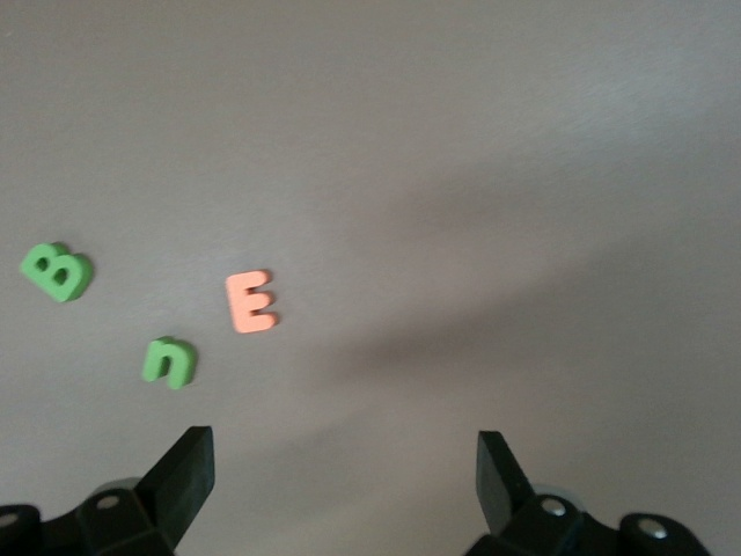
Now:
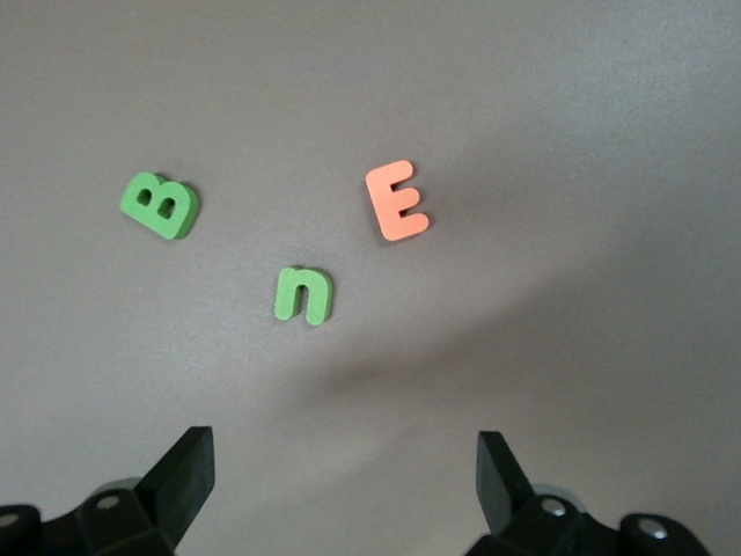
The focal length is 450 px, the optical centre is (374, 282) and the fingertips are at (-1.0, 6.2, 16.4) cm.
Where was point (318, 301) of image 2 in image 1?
[177, 371]
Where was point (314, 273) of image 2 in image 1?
[177, 349]
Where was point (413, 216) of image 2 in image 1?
[263, 315]
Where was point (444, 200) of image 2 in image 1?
[292, 303]
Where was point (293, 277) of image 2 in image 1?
[160, 349]
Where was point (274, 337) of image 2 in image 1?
[141, 393]
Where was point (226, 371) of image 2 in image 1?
[100, 414]
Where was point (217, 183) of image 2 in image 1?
[107, 258]
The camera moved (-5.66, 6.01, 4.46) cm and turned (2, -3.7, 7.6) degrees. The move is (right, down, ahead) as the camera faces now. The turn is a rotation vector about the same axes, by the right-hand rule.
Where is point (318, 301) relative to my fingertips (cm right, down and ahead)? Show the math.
Match in image 1: (177, 371)
Lens distortion: small
With the camera's turn undone = (177, 371) rotated by (-2, 3.7, -7.6) degrees = (223, 408)
Parallax in y = 408 − 301 = 107 px
Pixels from centre = 408 − 282 = 126 px
Depth = (focal length × move down − pixels from centre × move ahead) / parallax = (450 × 6.01 − 126 × 4.46) / 107 = (2704.5 − 561.96) / 107 = 2142.54 / 107 = 20.0 cm
Right of the camera = (x − centre x) × depth / focal length = (318 − 374) × 20.0 / 450 = -2.5 cm
Down from the camera = (y − centre y) × depth / focal length = (301 − 282) × 20.0 / 450 = 0.8 cm
From the fingertips = (right, down, depth) − fingertips = (-2.5, 0.8, 20.0) − (-1.0, 6.2, 16.4) = (-1.5, -5.4, 3.6) cm
Between the fingers? no
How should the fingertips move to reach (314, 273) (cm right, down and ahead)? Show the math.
Match in image 1: (177, 349)
Lens distortion: small
With the camera's turn undone = (177, 349) rotated by (-2, 3.7, -7.6) degrees = (221, 386)
Parallax in y = 386 − 273 = 113 px
Pixels from centre = 386 − 282 = 104 px
Depth = (focal length × move down − pixels from centre × move ahead) / parallax = (450 × 6.01 − 104 × 4.46) / 113 = (2704.5 − 463.84) / 113 = 2240.66 / 113 = 19.8 cm
Right of the camera = (x − centre x) × depth / focal length = (314 − 374) × 19.8 / 450 = -2.6 cm
Down from the camera = (y − centre y) × depth / focal length = (273 − 282) × 19.8 / 450 = -0.4 cm
From the fingertips = (right, down, depth) − fingertips = (-2.6, -0.4, 19.8) − (-1.0, 6.2, 16.4) = (-1.6, -6.6, 3.4) cm
Between the fingers? no
